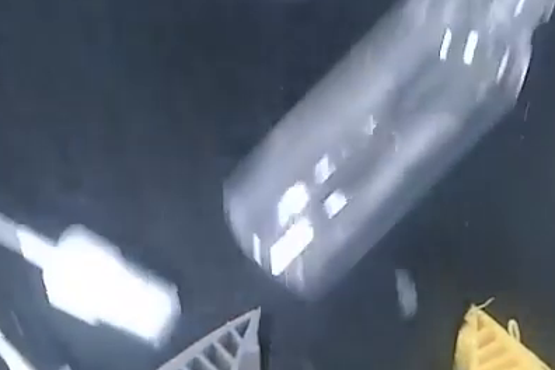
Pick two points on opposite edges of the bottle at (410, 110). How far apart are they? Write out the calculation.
Physical span ≈ 5.0 cm
Opposite edges: (352, 52), (458, 158)
Apparent span = √((458 − 352)² + (158 − 52)²) = 150 px
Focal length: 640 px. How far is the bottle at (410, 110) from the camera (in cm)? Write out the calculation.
Distance = focal length × physical span / apparent span = 640 × 5.0 / 150 = 21.3 cm
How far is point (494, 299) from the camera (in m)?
0.22
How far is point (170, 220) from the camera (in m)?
0.22
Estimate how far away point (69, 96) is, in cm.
21.2
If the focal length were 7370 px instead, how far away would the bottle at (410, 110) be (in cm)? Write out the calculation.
Distance = focal length × physical span / apparent span = 7370 × 5.0 / 150 = 245.7 cm
